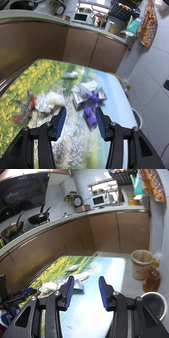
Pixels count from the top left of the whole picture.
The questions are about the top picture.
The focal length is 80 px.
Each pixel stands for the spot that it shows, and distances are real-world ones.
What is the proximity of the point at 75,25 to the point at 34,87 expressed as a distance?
105.9 centimetres

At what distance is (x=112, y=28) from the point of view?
1.208m

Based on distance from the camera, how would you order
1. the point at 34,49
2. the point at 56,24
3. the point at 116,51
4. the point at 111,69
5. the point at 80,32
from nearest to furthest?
the point at 34,49
the point at 56,24
the point at 80,32
the point at 116,51
the point at 111,69

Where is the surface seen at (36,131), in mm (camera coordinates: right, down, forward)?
(-51, 50, 63)

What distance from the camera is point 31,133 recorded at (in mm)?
59

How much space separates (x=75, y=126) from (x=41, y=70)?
340 mm

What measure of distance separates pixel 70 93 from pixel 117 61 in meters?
1.078

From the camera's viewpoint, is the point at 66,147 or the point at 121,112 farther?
the point at 121,112

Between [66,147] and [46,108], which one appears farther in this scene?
[46,108]

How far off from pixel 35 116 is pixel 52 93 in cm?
9.5

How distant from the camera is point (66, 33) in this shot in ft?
3.190

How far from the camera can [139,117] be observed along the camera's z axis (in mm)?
572

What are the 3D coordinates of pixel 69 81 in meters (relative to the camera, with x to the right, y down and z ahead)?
(-0.072, -0.017, 0.379)

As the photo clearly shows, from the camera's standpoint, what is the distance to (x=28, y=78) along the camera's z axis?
1.017 feet

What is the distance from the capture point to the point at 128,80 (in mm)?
1019

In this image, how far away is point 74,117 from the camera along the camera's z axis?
23.7cm

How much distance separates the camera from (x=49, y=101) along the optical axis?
209 millimetres
